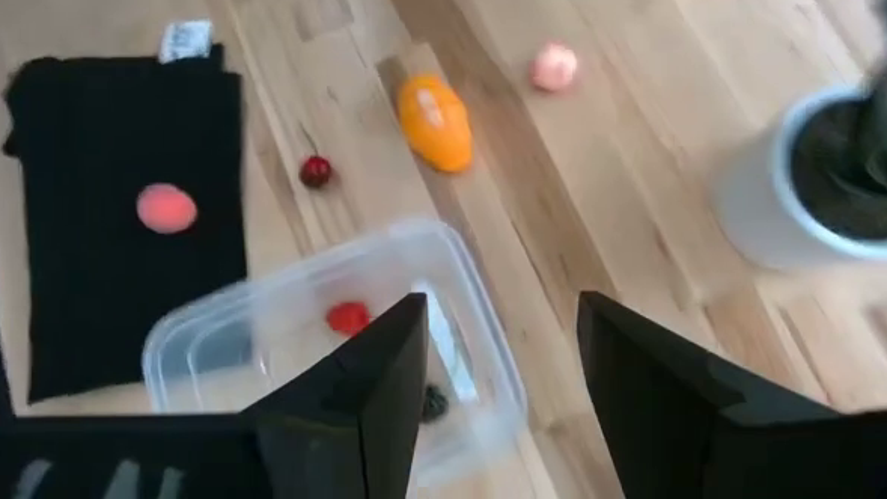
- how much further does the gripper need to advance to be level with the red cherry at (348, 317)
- About 172 millimetres along the axis.
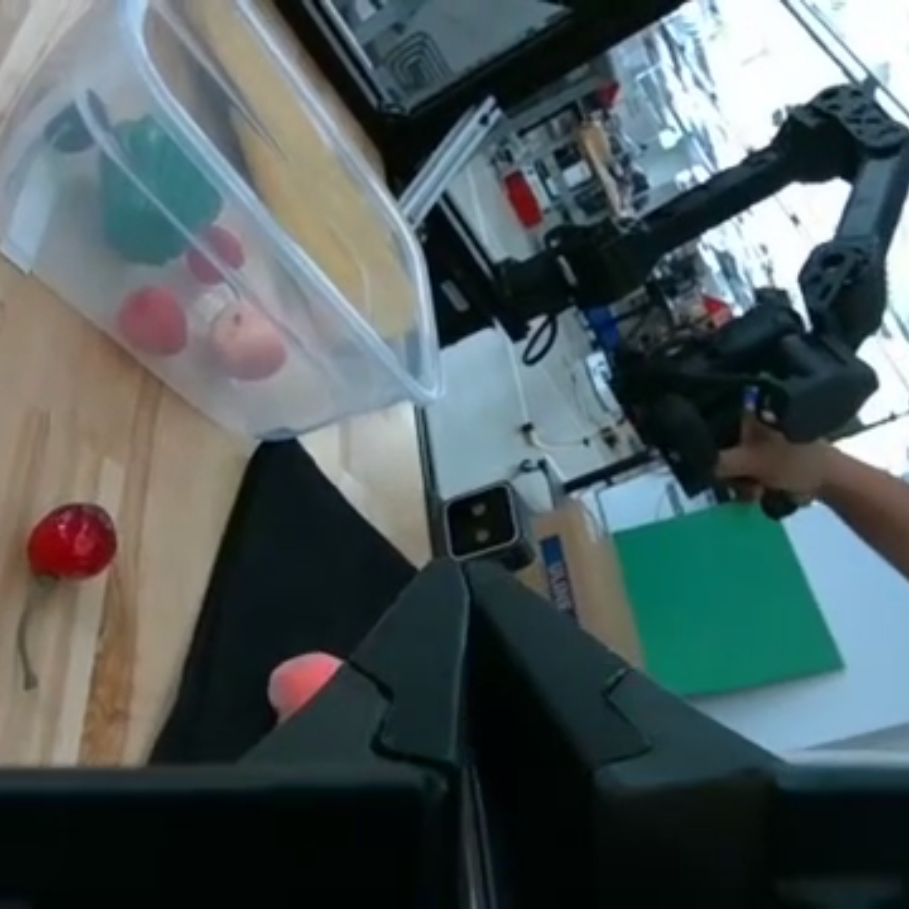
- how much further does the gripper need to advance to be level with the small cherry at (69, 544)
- About 103 millimetres along the axis.
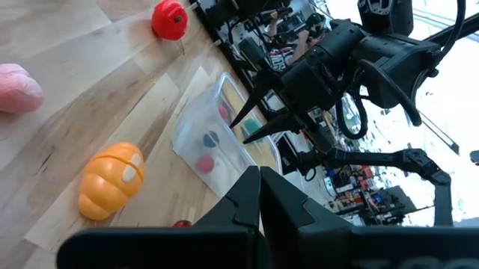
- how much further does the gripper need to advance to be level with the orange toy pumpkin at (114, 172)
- About 69 millimetres along the axis.
